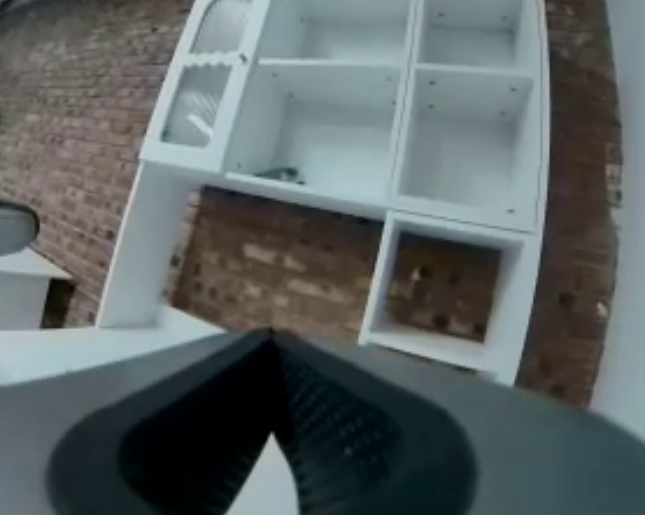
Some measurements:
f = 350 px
The range from the camera to point (x=40, y=40) is 164.7 centimetres.
The range from the camera to point (x=613, y=187) is 82.5 centimetres.
The range from the camera to point (x=350, y=40) is 95.9 centimetres.
